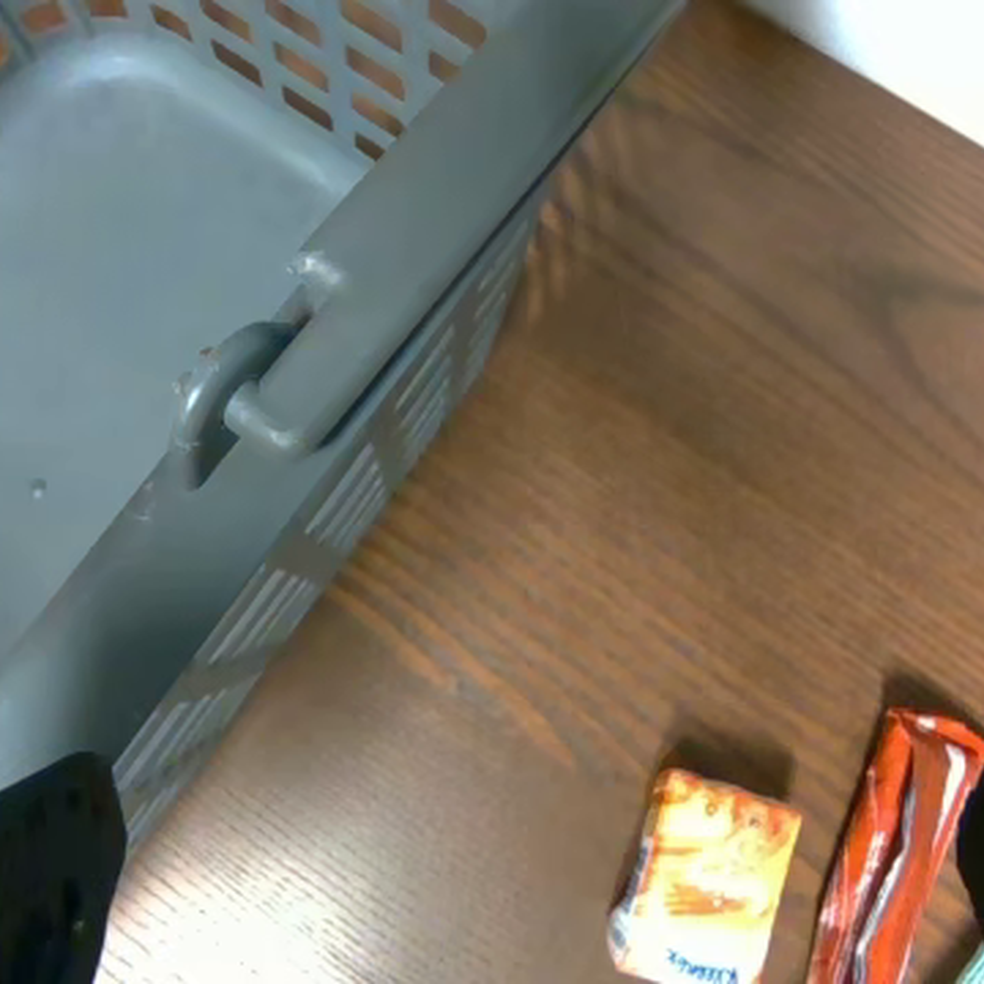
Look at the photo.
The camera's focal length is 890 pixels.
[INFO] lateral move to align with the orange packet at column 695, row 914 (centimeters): right 5.9
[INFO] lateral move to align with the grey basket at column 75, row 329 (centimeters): left 17.4
